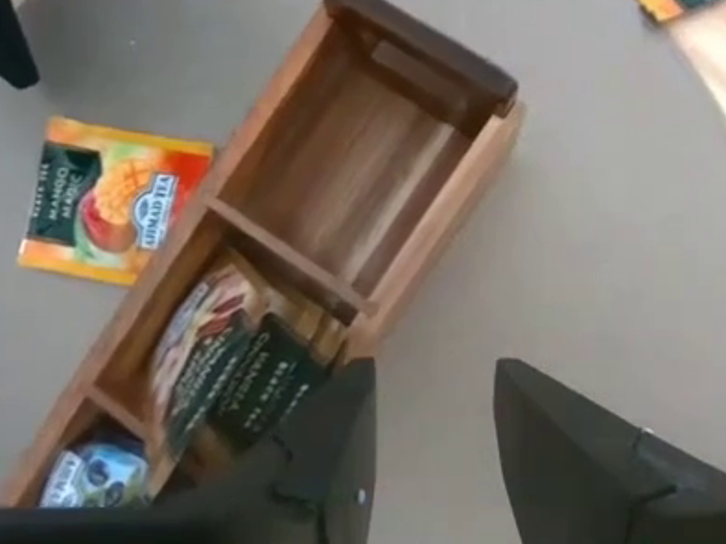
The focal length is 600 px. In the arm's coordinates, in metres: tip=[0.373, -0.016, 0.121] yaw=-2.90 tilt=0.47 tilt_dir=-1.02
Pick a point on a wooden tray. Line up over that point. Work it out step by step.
Wooden tray: at (351, 187)
Where the gripper would land: (462, 358)
Error right in the image ≈ -0.043 m
Error up in the image ≈ 0.068 m
Image right, in the arm's axes = (cos(yaw), sin(yaw)) = (cos(-2.90), sin(-2.90)) = (-0.971, -0.239)
Image up, in the arm's axes = (-sin(yaw), cos(yaw)) = (0.239, -0.971)
Move = error right × image right + error up × image up = -0.043 × (-0.971, -0.239) + 0.068 × (0.239, -0.971) = (0.058, -0.056) m
Target = tip + move = (0.373, -0.016) + (0.058, -0.056) = (0.431, -0.072) m
Length of the move = √(0.058² + (-0.056)²) = 0.081 m
Lined up before the move (within 0.02 m)? 0.081 ≥ 0.02, so no
